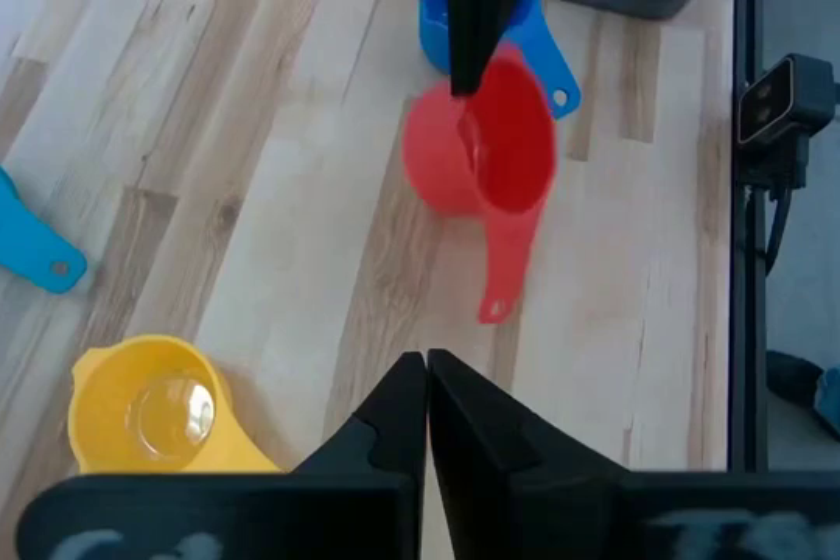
A bar sliding in from the left side of the image would reach which one last, the yellow measuring cup located at (153, 425) or the red measuring cup located at (483, 137)? the red measuring cup
If a rail moved the gripper sideways until it reached the yellow measuring cup located at (153, 425), would it carry the gripper left or right in the camera image? left
